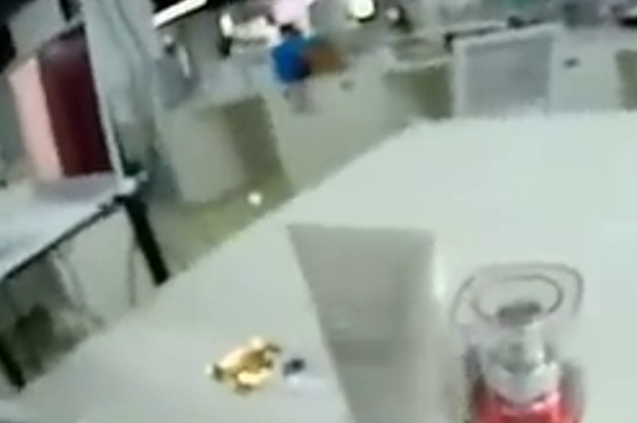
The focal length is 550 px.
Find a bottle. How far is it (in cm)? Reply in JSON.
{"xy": [514, 313], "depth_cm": 16.0}
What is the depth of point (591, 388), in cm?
34.9
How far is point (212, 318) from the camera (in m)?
0.570
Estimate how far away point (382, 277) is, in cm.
17.8
